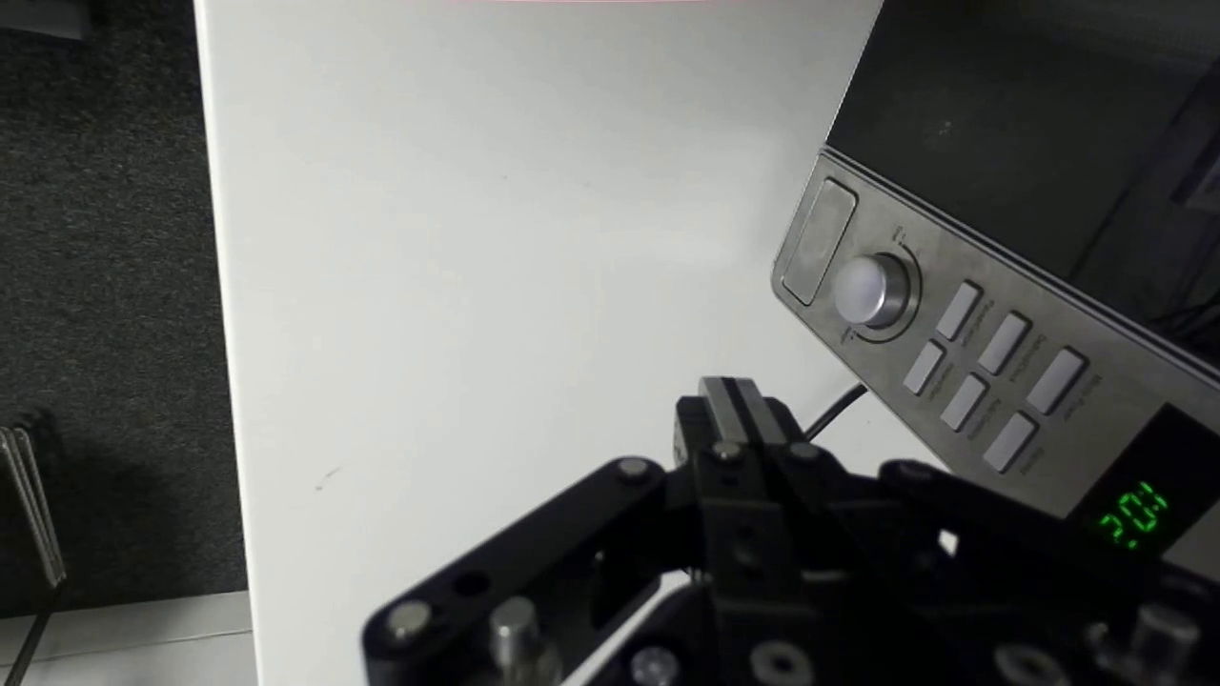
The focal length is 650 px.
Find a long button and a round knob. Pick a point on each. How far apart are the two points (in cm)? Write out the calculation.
Long button: pixel (1010, 332), depth ≈ 23.0 cm
Round knob: pixel (870, 289), depth ≈ 27.4 cm
Gap in the image plane ≈ 3.6 cm
Depth gap = 27.4 - 23.0 = 4.4 cm
Distance = √(gap in the image plane² + depth gap²) = √(3.6² + 4.4²) = 5.7 cm
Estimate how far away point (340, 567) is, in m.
0.406
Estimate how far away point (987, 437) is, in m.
0.237
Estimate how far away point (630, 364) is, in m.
0.383
